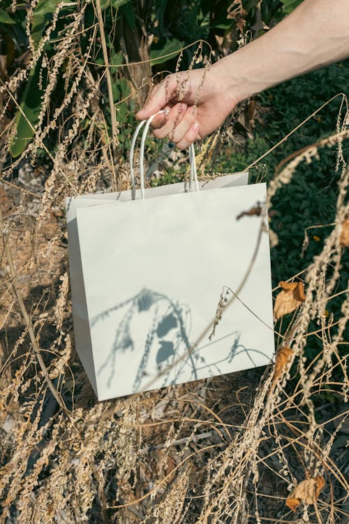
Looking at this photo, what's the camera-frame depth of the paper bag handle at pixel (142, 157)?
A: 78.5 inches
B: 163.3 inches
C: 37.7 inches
C
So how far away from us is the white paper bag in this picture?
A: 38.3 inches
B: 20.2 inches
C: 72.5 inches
A
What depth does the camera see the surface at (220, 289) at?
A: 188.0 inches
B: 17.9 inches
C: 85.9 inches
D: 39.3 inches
D
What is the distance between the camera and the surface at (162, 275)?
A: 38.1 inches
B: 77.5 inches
A
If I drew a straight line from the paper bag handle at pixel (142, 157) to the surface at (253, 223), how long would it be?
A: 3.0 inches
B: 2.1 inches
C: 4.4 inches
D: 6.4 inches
D
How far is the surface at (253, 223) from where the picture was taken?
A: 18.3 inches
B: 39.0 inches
B
